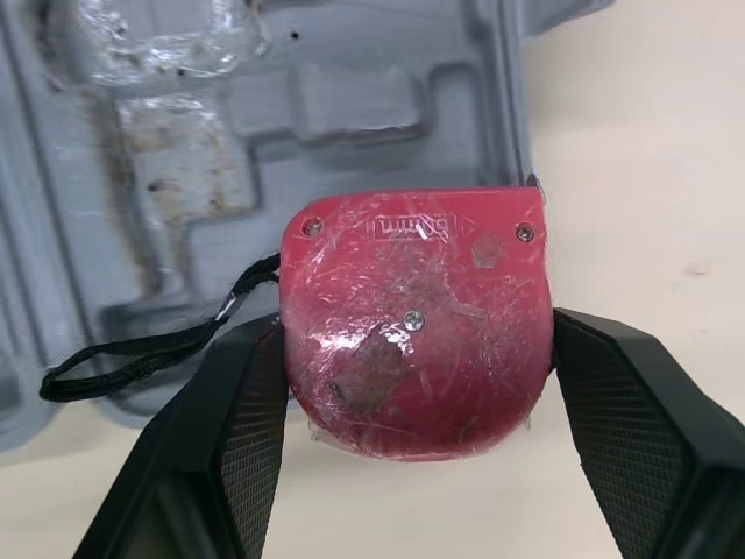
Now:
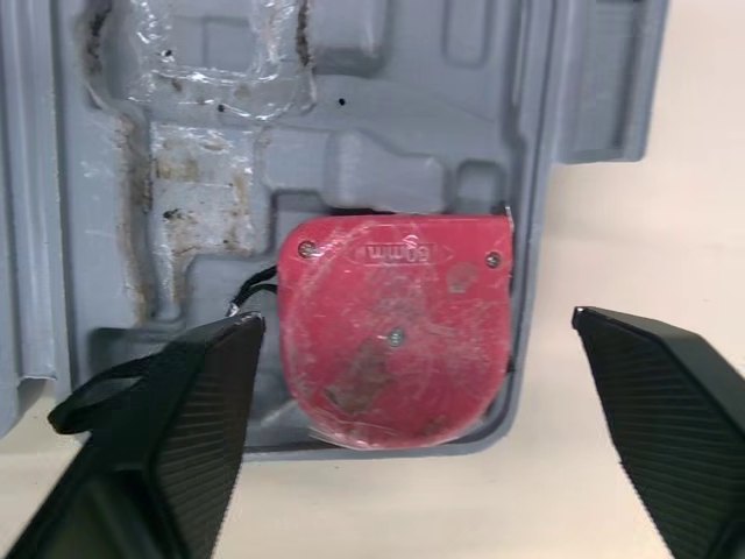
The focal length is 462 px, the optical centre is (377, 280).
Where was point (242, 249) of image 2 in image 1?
[230, 207]
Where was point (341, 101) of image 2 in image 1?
[294, 35]
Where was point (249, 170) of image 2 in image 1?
[220, 125]
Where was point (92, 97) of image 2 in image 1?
[50, 81]
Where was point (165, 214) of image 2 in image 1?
[149, 187]
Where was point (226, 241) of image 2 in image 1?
[213, 202]
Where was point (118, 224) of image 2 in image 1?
[103, 201]
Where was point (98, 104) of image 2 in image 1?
[57, 86]
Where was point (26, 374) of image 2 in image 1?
[47, 363]
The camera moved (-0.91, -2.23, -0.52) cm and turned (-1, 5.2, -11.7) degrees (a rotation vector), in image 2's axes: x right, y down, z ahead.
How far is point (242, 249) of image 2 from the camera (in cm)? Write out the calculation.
In image 1: (230, 207)
Lens distortion: small
Corrected for the turn = (230, 207) rotated by (1, -5.2, 11.7) degrees = (202, 163)
Disparity in y = 163 - 249 = -86 px
Pixels from centre = 163 - 280 = -117 px
Depth = (focal length * move down - pixels from centre * move ahead) / disparity = (462 * (-2.23) - (-117) * (-0.52)) / (-86) = (-1030.26 - 60.84) / (-86) = -1091.1 / (-86) = 12.7 cm
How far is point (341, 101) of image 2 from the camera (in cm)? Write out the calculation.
In image 1: (294, 35)
Lens distortion: small
Corrected for the turn = (294, 35) rotated by (1, -5.2, 11.7) degrees = (303, 4)
Disparity in y = 4 - 101 = -97 px
Pixels from centre = 4 - 280 = -276 px
Depth = (focal length * move down - pixels from centre * move ahead) / disparity = (462 * (-2.23) - (-276) * (-0.52)) / (-97) = (-1030.26 - 143.52) / (-97) = -1173.78 / (-97) = 12.1 cm
